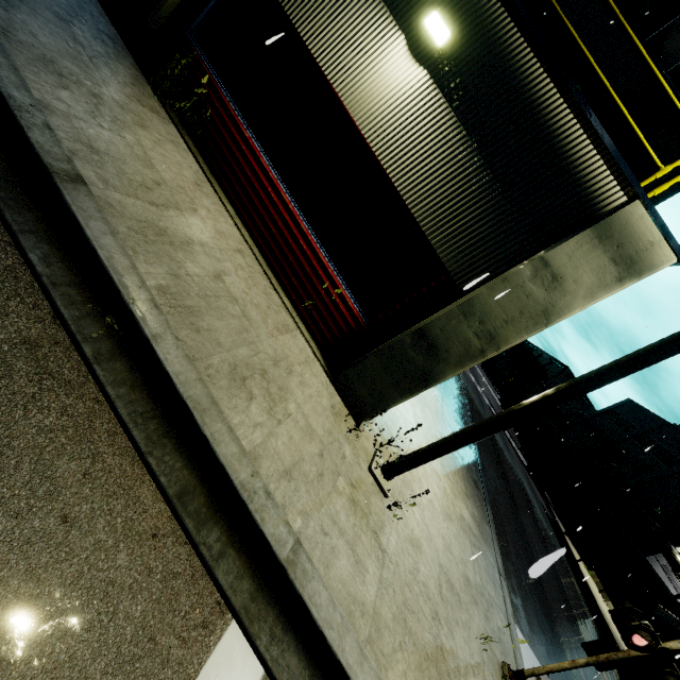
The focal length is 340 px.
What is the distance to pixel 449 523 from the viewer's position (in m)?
6.86

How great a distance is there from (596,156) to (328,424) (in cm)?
518

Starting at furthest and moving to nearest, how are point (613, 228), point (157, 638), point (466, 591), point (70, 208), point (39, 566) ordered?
point (466, 591) > point (613, 228) > point (70, 208) > point (157, 638) > point (39, 566)

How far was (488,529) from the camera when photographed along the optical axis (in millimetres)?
9023

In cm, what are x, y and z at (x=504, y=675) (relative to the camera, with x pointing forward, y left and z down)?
(519, -251, 512)

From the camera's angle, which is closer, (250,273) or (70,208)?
(70,208)

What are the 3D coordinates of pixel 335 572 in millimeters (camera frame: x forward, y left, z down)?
(3395, 48, 2318)

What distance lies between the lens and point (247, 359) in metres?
4.02

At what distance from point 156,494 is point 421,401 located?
8.64 metres

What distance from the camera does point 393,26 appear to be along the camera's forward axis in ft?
16.7

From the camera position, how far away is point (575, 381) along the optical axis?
4.33 m

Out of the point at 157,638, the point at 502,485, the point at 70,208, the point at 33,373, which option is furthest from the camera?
the point at 502,485

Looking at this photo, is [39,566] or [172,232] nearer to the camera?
[39,566]

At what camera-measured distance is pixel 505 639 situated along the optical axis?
612cm

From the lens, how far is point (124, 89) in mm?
4969

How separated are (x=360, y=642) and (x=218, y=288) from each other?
403 centimetres

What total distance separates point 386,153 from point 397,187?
0.56 meters

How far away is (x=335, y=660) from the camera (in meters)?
2.88

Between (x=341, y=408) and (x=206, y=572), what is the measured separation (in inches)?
122

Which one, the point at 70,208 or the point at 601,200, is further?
the point at 601,200

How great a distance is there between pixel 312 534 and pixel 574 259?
481 centimetres

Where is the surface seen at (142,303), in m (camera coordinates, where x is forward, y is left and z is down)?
(3.10, 1.79, -0.33)

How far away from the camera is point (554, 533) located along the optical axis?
2423cm
